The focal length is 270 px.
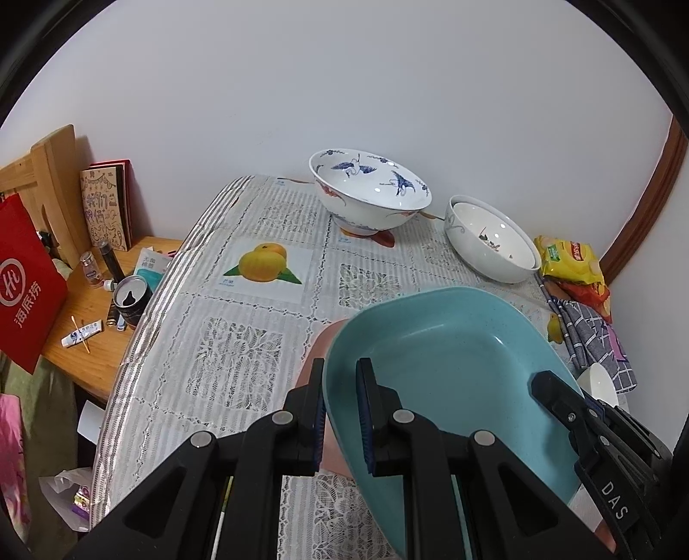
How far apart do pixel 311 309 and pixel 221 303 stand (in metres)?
0.095

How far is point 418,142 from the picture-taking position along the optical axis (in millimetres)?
388

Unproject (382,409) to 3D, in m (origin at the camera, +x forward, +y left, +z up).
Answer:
(0.085, -0.014, -0.037)

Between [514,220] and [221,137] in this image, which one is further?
[514,220]

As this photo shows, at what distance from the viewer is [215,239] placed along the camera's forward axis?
30.9cm

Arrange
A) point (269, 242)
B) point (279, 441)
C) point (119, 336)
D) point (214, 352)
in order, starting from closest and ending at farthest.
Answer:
point (279, 441), point (214, 352), point (269, 242), point (119, 336)

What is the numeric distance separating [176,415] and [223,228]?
24.3 cm

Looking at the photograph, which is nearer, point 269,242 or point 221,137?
point 269,242

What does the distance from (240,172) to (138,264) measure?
265 millimetres

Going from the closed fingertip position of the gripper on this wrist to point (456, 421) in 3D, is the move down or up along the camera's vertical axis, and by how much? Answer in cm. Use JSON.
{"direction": "down", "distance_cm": 3.5}

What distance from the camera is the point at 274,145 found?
15.70 inches

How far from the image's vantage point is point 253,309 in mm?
260

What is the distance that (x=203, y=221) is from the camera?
0.327 m

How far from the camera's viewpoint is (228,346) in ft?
0.749

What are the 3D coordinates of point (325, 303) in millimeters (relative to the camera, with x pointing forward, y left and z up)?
(286, 16, -3)

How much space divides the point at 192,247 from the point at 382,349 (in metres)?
0.273

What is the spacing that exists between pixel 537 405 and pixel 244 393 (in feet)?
0.729

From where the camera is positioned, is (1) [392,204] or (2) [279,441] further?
(1) [392,204]

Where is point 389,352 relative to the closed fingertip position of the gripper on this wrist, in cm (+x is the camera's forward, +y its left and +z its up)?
(1.7, -2.8, 0.5)

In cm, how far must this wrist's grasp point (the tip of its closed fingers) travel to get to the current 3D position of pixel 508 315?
11.7

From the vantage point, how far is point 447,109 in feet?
1.102

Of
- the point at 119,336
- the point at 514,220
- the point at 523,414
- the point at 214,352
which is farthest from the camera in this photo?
the point at 514,220

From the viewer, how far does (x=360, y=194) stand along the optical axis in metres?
0.421

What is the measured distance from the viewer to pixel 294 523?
14.7 centimetres

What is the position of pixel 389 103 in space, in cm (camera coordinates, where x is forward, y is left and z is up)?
(34.1, -7.9, 32.0)

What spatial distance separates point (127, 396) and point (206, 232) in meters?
0.230

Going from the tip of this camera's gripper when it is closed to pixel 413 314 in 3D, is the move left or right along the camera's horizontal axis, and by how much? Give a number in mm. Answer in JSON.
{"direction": "right", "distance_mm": 43}
